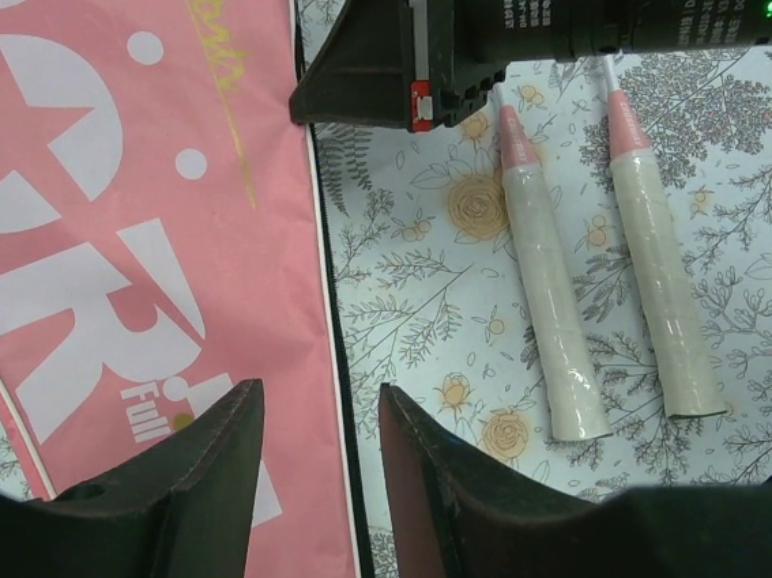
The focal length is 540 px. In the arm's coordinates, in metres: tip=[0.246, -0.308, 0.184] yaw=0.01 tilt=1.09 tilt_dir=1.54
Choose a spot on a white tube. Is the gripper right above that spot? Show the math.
White tube: at (688, 381)
Where the gripper would land: (303, 419)
Offset right in the image ≈ 0.217 m
Offset up in the image ≈ 0.022 m
Image right, in the arm's axes = (cos(yaw), sin(yaw)) = (cos(0.01), sin(0.01)) = (1.000, 0.010)
Image up, in the arm's axes = (-sin(yaw), cos(yaw)) = (-0.010, 1.000)
Move = offset right · image right + offset up · image up = 0.217 · (1.000, 0.010) + 0.022 · (-0.010, 1.000) = (0.217, 0.024) m
Goal = tip + move = (0.246, -0.308) + (0.217, 0.024) = (0.463, -0.284) m
Length of the move = √(0.217² + 0.024²) = 0.218 m
Lined up (within 0.02 m)? 0.218 ≥ 0.02, so no
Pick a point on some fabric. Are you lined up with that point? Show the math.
Fabric: at (435, 316)
Where the gripper would land: (303, 419)
Offset right in the image ≈ 0.079 m
Offset up in the image ≈ 0.063 m
Image right, in the arm's axes = (cos(yaw), sin(yaw)) = (cos(0.01), sin(0.01)) = (1.000, 0.010)
Image up, in the arm's axes = (-sin(yaw), cos(yaw)) = (-0.010, 1.000)
Move = offset right · image right + offset up · image up = 0.079 · (1.000, 0.010) + 0.063 · (-0.010, 1.000) = (0.078, 0.064) m
Goal = tip + move = (0.246, -0.308) + (0.078, 0.064) = (0.324, -0.244) m
Length of the move = √(0.078² + 0.064²) = 0.101 m
Lined up (within 0.02 m)? 0.101 ≥ 0.02, so no
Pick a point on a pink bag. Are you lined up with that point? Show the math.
Pink bag: at (110, 225)
Where the gripper would land: (303, 419)
Offset right in the image ≈ -0.098 m
Offset up in the image ≈ 0.093 m
Image right, in the arm's axes = (cos(yaw), sin(yaw)) = (cos(0.01), sin(0.01)) = (1.000, 0.010)
Image up, in the arm's axes = (-sin(yaw), cos(yaw)) = (-0.010, 1.000)
Move = offset right · image right + offset up · image up = -0.098 · (1.000, 0.010) + 0.093 · (-0.010, 1.000) = (-0.099, 0.092) m
Goal = tip + move = (0.246, -0.308) + (-0.099, 0.092) = (0.147, -0.216) m
Length of the move = √((-0.099)² + 0.092²) = 0.135 m
Lined up (within 0.02 m)? 0.135 ≥ 0.02, so no
